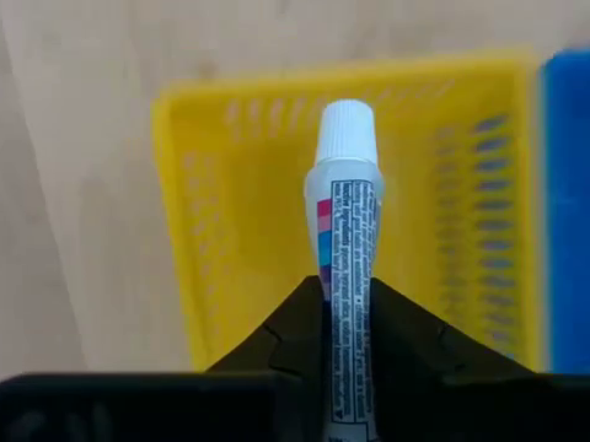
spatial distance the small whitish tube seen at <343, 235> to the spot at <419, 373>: 35 mm.
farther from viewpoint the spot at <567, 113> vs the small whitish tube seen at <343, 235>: The spot at <567, 113>.
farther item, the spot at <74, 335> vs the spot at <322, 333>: The spot at <74, 335>.
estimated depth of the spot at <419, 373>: 65 mm.
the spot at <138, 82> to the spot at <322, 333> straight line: 130 mm.
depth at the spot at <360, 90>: 168 mm.
